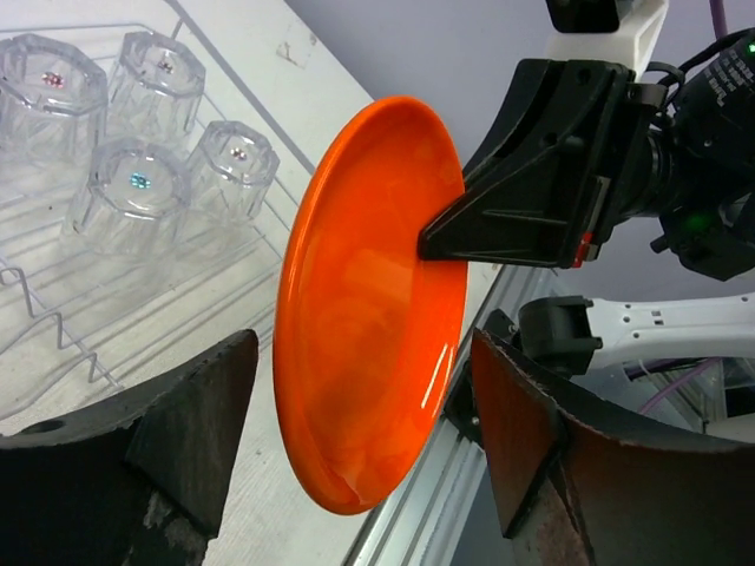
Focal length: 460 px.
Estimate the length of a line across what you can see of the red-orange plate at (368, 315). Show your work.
Real size ≈ 13.7 cm
Edge pixels: (338, 513), (402, 97)
Apparent size = √((402 - 338)² + (513 - 97)²) = 421 px
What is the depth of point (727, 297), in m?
0.463
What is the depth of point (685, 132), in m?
0.257
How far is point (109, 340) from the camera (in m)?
0.355
